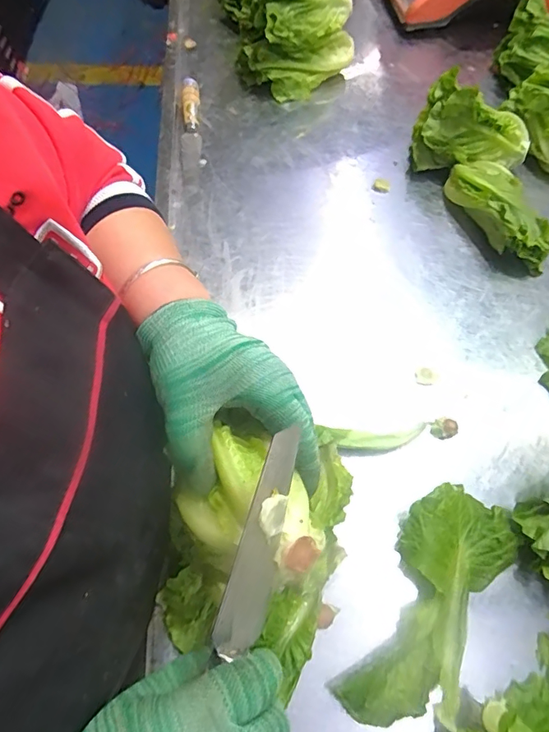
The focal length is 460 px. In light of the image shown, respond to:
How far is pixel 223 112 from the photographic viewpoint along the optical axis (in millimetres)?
698

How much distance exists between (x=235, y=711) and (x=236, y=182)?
23.46 inches

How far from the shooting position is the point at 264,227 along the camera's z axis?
0.60 m

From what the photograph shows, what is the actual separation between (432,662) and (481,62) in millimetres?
891

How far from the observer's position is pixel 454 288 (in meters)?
0.56

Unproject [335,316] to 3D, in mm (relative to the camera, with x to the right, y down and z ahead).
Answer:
(73, -59, 540)

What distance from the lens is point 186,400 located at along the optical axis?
0.25 metres

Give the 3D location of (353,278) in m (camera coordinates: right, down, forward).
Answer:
(0.099, -0.108, 0.565)

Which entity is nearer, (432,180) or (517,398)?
(517,398)

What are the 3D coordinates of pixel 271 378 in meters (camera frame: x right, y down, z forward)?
(-0.001, 0.007, 0.256)

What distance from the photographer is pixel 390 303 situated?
54.5 centimetres

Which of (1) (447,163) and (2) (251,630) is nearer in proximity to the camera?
(2) (251,630)

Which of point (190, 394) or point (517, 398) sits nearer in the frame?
point (190, 394)

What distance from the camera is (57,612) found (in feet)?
0.66

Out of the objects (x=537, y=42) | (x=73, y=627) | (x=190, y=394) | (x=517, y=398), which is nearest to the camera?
(x=73, y=627)

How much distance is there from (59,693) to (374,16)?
1083 mm

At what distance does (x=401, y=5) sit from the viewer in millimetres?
821

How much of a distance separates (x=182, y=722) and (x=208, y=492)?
3.88 inches

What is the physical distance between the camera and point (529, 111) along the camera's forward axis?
2.084 ft

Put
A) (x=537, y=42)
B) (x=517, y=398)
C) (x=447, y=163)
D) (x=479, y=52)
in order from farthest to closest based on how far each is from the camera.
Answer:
(x=479, y=52) → (x=537, y=42) → (x=447, y=163) → (x=517, y=398)

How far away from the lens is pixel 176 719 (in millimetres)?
187

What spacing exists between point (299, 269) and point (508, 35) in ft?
1.84

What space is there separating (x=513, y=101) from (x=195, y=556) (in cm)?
76.2
